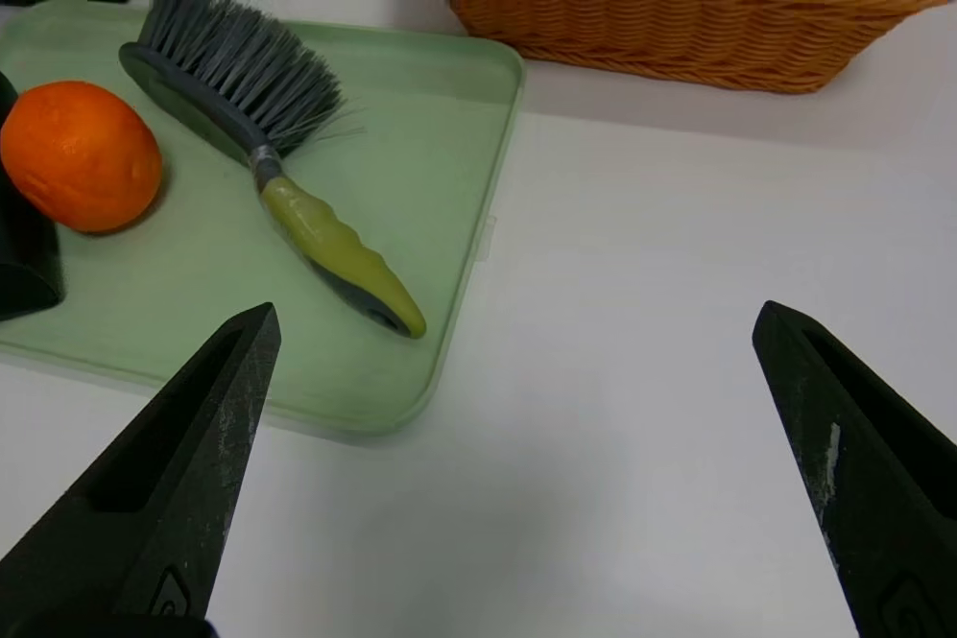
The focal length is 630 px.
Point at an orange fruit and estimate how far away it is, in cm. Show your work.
Pixel: (78, 145)
Edge pixels: (35, 206), (126, 104)
Span in the image = √((126 - 35)² + (206 - 104)²) = 137 px
Actual span ≈ 7.0 cm
Distance = focal length × actual span / span in the image = 630 × 7.0 / 137 = 32.2 cm
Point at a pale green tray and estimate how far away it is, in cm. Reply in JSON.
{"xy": [159, 279], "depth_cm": 34.5}
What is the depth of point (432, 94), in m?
0.389
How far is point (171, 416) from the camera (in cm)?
8.6
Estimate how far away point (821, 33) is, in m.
0.312
